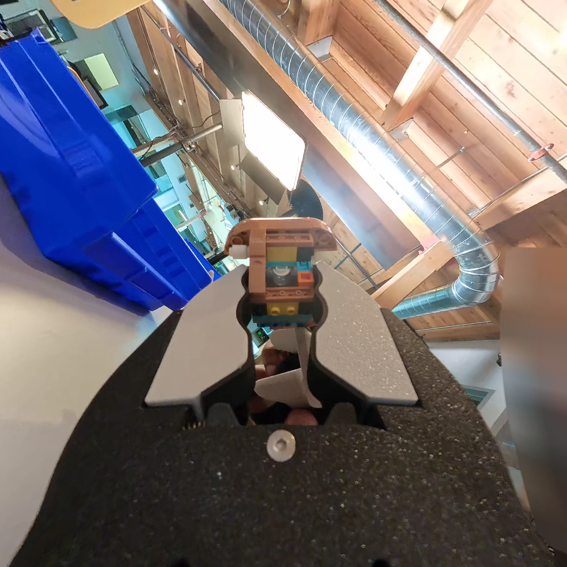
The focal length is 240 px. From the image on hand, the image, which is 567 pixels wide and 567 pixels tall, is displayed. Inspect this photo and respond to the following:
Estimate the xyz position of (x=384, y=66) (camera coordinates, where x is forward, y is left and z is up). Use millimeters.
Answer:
(2266, -958, 2066)

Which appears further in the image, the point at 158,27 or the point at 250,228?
the point at 158,27

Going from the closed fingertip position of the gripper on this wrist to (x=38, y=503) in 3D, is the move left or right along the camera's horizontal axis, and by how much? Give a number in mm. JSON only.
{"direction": "left", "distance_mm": 83}

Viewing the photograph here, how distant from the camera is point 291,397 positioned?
0.172 m

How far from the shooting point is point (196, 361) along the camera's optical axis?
0.072m

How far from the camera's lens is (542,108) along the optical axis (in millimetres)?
1649

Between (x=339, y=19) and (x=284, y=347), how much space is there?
11.373ft

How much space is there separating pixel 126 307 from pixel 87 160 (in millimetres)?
155

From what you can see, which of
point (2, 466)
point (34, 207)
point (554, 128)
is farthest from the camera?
point (554, 128)

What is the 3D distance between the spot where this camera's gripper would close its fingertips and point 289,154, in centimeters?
72.8

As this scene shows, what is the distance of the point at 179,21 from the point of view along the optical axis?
121.08 inches

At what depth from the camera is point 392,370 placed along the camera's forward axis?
0.070m

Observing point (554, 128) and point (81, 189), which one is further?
point (554, 128)

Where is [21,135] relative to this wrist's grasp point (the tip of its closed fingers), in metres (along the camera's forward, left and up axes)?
(0.079, 0.245, 0.129)

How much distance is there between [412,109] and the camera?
85.57 inches

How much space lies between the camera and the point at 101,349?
176mm

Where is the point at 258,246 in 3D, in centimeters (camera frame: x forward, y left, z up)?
(11.8, 1.2, 1.8)

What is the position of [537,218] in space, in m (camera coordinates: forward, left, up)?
(1.980, -2.113, 0.544)

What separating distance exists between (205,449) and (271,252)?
9.0cm

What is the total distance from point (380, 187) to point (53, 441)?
8.786 ft

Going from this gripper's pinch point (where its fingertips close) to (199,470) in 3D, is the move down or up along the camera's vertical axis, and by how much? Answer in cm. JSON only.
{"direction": "down", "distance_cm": 4.6}

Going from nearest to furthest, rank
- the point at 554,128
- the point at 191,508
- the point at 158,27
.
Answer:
the point at 191,508 → the point at 554,128 → the point at 158,27

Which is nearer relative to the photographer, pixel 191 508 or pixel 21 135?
pixel 191 508

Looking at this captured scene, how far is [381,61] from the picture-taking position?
7.424 feet

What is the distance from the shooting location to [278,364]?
0.739 feet

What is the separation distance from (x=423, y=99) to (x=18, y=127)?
291.8 cm

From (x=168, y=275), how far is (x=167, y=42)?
6.755 m
